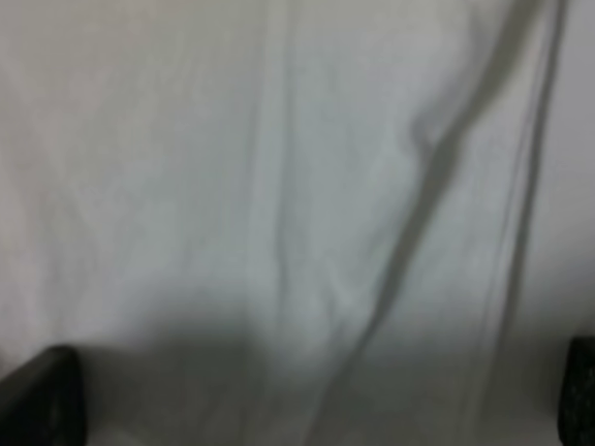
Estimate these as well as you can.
Comparing how far the point at (89, 92) and the point at (342, 405) are from the camera, the farther is the point at (342, 405).
The point at (164, 150) and the point at (89, 92) are 0.015 meters apart.
From the point at (342, 405) to the point at (148, 281) it is 0.046 meters.
The distance between the lens and the point at (197, 370) is 0.120 meters.
The camera's distance to the point at (148, 281) comes out to 0.113 meters.
